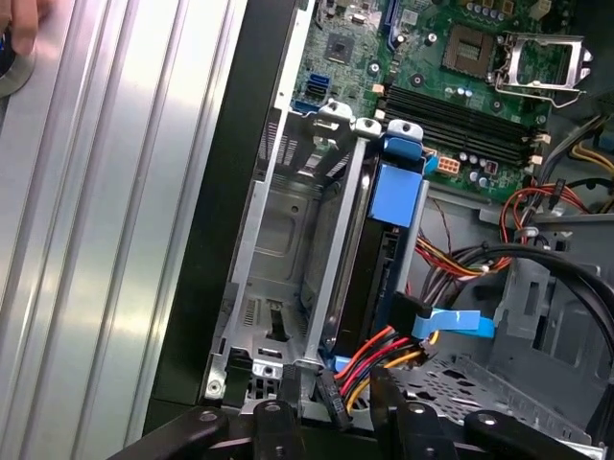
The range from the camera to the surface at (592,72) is 0.309 m.
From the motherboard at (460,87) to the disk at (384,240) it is 0.214 m.
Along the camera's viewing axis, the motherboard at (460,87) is 0.324 m out.
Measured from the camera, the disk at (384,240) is 0.182 m away.
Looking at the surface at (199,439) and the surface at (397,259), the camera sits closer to the surface at (199,439).
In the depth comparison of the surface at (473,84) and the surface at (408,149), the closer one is the surface at (408,149).
